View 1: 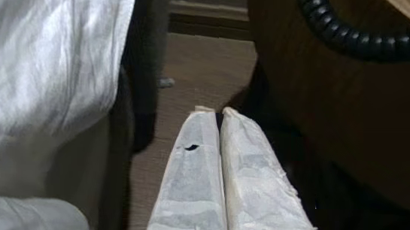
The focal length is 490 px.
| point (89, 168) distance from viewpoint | 38.1 centimetres. |
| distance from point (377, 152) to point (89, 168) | 21.0 centimetres. |
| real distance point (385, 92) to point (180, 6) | 66.8 centimetres. |
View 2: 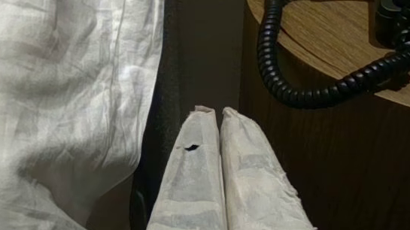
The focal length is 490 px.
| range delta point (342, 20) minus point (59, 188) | 12.9 centimetres. |
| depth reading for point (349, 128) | 36.4 centimetres. |
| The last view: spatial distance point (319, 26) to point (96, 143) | 21.0 centimetres. |
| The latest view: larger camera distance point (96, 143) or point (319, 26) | Point (319, 26). |
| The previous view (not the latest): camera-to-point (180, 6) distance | 90.8 centimetres. |
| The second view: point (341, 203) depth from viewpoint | 40.4 centimetres. |
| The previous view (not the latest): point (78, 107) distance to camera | 24.6 centimetres. |
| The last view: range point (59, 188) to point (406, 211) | 25.3 centimetres. |
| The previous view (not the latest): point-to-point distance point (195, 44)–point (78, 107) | 68.5 centimetres. |
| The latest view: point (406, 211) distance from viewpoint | 37.5 centimetres. |
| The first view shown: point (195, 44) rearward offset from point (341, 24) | 67.4 centimetres. |
